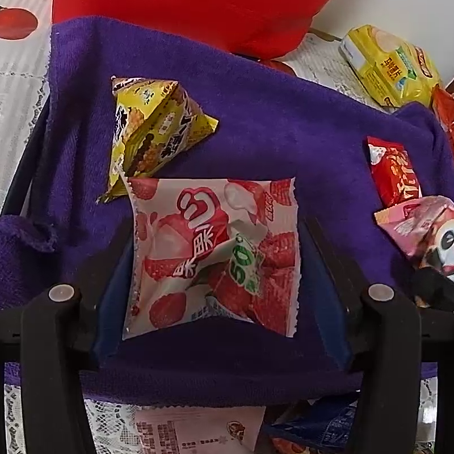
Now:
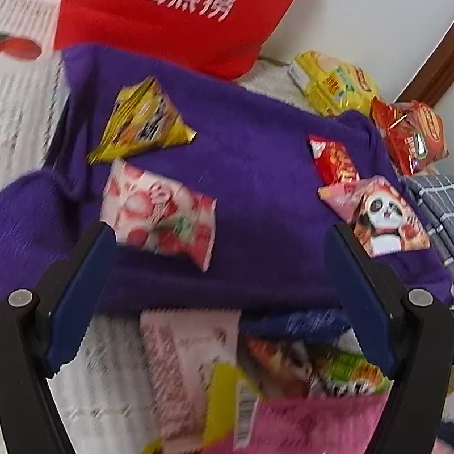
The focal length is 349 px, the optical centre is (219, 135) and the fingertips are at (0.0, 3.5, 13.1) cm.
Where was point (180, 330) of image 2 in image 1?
[185, 429]
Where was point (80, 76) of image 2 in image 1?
[72, 63]
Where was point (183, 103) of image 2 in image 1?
[209, 93]
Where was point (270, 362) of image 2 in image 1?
out of view
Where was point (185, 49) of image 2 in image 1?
[216, 21]
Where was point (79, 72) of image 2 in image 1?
[70, 58]
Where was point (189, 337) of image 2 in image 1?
[197, 439]
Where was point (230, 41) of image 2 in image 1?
[274, 12]
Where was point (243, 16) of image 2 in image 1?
out of view
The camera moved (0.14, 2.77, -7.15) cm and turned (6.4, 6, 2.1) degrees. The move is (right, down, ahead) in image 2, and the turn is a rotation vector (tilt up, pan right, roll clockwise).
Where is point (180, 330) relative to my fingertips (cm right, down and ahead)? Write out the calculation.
Match in image 1: (185, 429)
Lens distortion: too large to triangulate
Depth ≈ 15.6 cm
Right of the camera ≈ -2.0 cm
Down from the camera ≈ 9.8 cm
Offset = (right, down, depth) − fingertips = (-2.0, 9.8, 15.6) − (0.0, 3.5, 13.1) = (-2.0, 6.3, 2.5) cm
Would closing now pinch that exact spot? no
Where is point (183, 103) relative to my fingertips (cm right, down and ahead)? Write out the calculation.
Match in image 1: (209, 93)
Lens distortion: small
With the camera's turn undone = (209, 93) rotated by (-6.4, -6, -2.1) degrees = (172, 133)
Shift in y = 133 − 103 = 30 px
Pixels from centre = 133 − 135 = -2 px
Depth = (focal length × move down − pixels from centre × move ahead) ÷ shift = (349 × 2.77 − (-2) × (-7.15)) ÷ 30 = (966.73 − 14.3) ÷ 30 = 952.43 ÷ 30 = 31.7 cm
Right of the camera = (x − centre x) × depth ÷ focal length = (183 − 219) × 31.7 ÷ 349 = -3.3 cm
Down from the camera = (y − centre y) × depth ÷ focal length = (103 − 135) × 31.7 ÷ 349 = -2.9 cm
Offset = (right, down, depth) − fingertips = (-3.3, -2.9, 31.7) − (0.0, 3.5, 13.1) = (-3.3, -6.4, 18.6) cm
Would closing now pinch that exact spot? no
